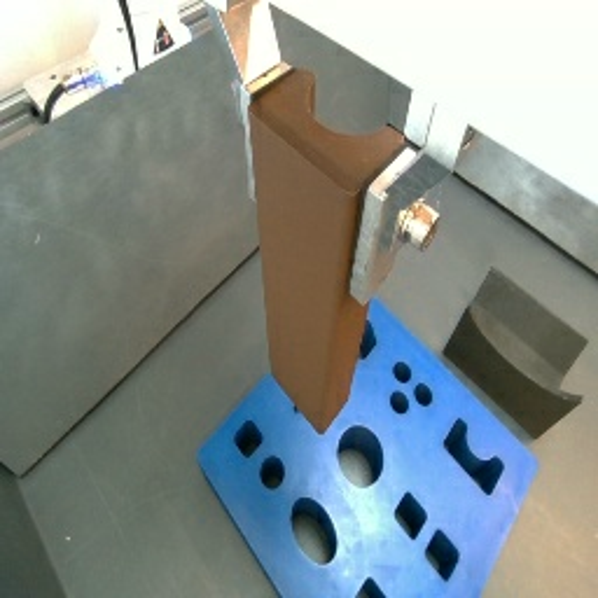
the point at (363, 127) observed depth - 604 mm
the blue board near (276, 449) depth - 333 mm
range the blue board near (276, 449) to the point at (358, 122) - 432 mm
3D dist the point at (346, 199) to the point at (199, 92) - 386 mm
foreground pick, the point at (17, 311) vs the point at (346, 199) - the point at (346, 199)
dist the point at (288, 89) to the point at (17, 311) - 325 mm
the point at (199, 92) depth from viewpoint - 435 mm
